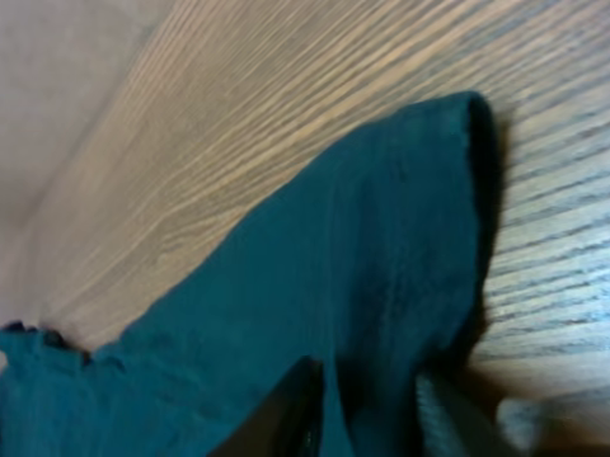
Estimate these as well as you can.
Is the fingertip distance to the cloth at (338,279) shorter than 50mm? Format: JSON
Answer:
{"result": true}
